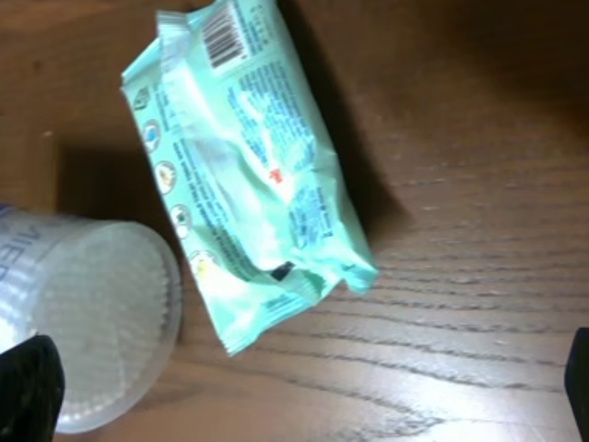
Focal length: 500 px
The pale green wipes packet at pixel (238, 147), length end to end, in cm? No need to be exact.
Approximately 13 centimetres.

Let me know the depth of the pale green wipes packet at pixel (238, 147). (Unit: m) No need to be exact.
The camera is 0.18 metres from the pale green wipes packet at pixel (238, 147).

